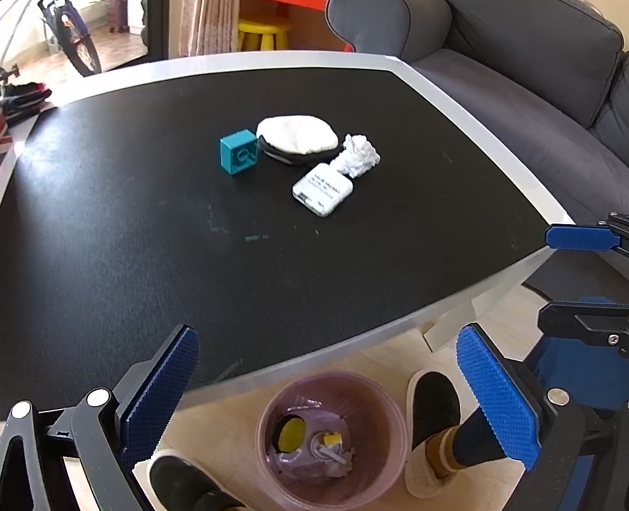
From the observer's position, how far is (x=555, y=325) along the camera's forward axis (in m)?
0.113

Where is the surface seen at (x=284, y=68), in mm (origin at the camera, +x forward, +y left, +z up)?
(471, 53, 311)

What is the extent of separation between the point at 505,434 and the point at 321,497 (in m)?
0.471

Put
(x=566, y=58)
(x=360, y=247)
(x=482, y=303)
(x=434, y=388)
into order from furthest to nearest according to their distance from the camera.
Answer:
(x=566, y=58)
(x=434, y=388)
(x=482, y=303)
(x=360, y=247)

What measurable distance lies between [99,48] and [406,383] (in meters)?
2.474

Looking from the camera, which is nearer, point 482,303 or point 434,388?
point 482,303

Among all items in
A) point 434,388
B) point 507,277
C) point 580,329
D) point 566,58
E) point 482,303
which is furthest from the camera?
point 566,58

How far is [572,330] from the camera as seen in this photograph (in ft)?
0.351

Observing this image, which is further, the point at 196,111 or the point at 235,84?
the point at 235,84

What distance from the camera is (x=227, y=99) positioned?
38.2 cm

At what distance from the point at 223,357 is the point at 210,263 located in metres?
0.074

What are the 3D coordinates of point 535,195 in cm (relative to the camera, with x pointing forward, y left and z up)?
(38.3, -32.2, 8.5)

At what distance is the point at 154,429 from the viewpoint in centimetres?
7.3

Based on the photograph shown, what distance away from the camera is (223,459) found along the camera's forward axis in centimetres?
50.1

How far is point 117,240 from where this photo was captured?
0.230 m

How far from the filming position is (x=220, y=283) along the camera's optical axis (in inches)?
8.88

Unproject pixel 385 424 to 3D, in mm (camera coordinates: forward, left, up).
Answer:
(442, -107, -264)

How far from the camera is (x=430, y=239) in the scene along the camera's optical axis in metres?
0.286

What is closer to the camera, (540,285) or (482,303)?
(482,303)

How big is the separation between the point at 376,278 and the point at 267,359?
10.7 centimetres

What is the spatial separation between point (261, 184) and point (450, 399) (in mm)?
583

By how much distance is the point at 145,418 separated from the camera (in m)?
0.070

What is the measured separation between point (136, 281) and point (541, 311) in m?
0.253
